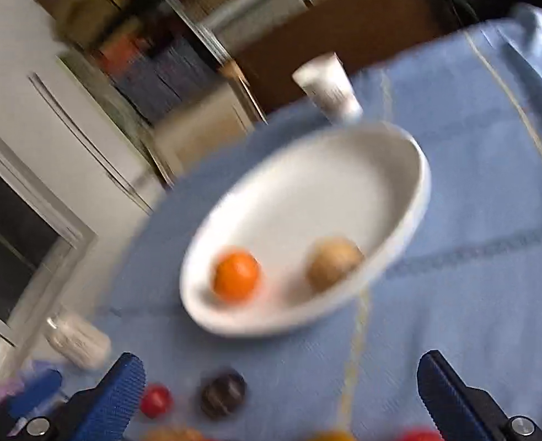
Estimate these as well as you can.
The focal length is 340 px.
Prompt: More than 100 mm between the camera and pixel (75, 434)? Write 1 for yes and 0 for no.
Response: 0

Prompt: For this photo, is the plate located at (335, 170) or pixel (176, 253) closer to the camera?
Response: The plate located at (335, 170).

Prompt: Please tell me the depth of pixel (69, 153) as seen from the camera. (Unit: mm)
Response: 1382 mm.

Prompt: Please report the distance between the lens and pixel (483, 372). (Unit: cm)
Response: 14.1 cm.

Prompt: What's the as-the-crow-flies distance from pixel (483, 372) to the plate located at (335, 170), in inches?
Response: 10.3 in.

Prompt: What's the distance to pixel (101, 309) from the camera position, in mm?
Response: 534 mm.

